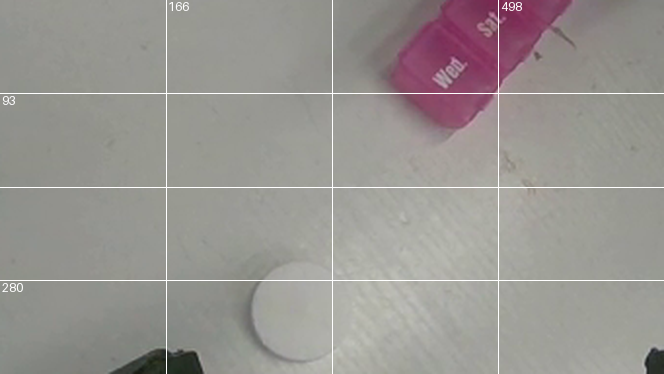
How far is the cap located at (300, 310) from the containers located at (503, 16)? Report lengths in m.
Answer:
0.146 m
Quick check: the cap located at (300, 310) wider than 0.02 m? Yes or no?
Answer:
yes
